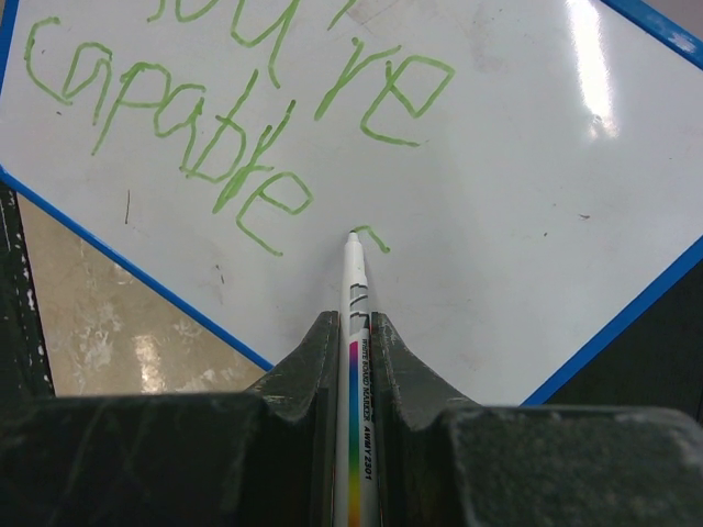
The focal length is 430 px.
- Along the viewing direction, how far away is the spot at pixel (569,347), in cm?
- That's 17.5 cm.
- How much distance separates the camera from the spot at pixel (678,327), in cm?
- The depth is 44.3 cm.
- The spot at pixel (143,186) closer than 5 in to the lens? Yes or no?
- No
